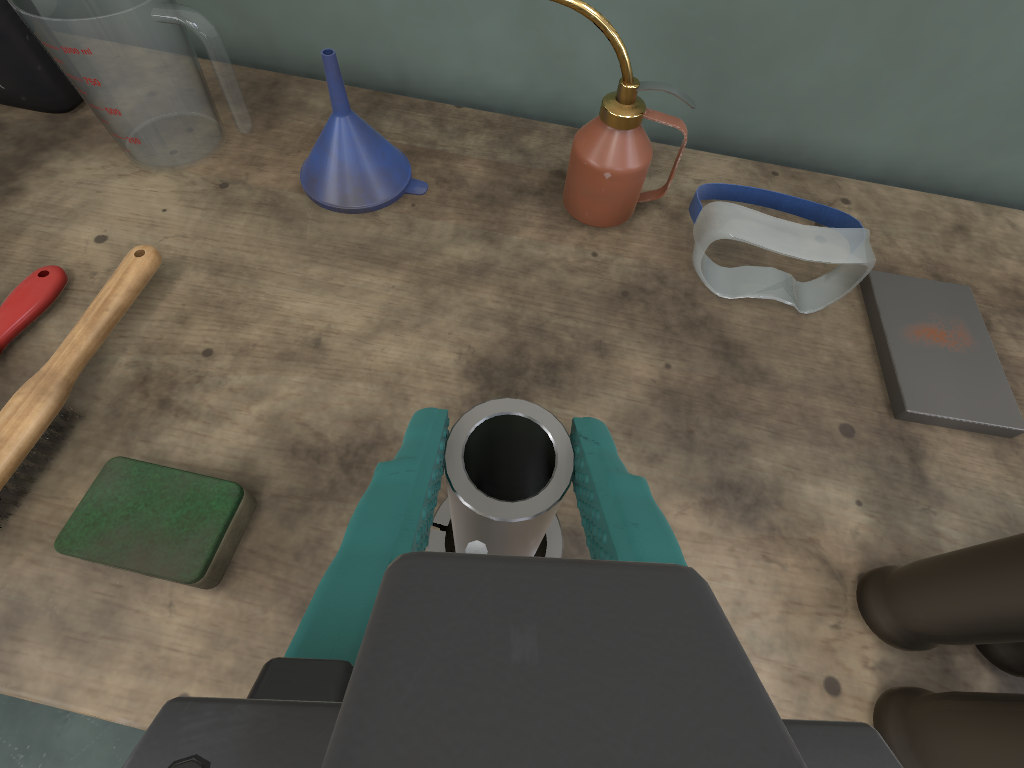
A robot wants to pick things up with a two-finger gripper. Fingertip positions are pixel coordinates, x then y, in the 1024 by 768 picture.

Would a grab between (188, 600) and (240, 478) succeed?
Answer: Yes

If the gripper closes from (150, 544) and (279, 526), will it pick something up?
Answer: No

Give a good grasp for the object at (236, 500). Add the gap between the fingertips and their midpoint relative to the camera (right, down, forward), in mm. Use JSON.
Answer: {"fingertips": [[133, 592], [203, 466]], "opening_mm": 87, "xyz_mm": [-231, 96, 341]}

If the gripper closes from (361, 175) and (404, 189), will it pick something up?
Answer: No

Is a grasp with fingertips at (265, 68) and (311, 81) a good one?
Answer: No

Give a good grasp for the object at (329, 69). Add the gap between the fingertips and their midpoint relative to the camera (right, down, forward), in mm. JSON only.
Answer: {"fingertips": [[319, 92], [354, 88]], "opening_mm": 31, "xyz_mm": [-159, -266, 455]}

